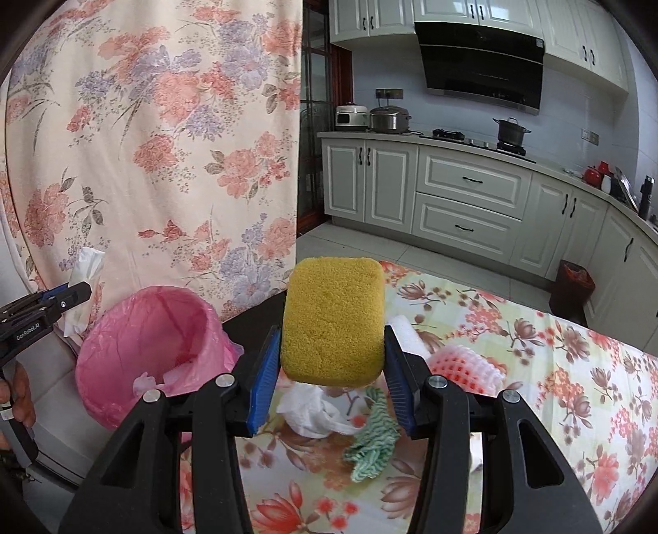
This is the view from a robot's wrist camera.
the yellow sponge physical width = 4.6 cm
